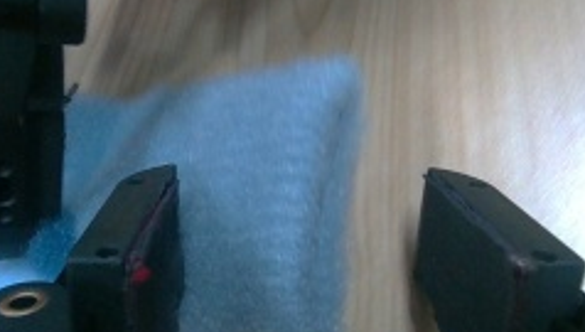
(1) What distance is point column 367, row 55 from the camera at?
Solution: About 14.0 centimeters.
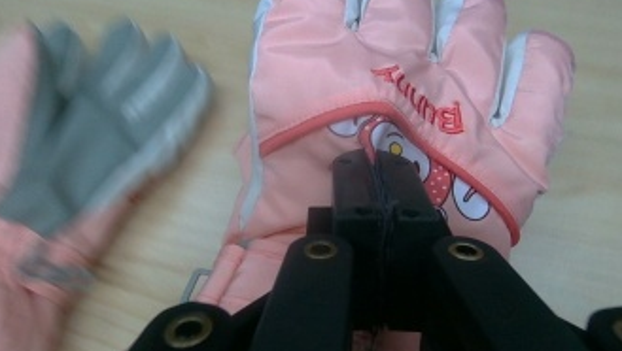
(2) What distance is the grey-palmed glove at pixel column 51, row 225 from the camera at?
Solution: About 18.5 centimeters.
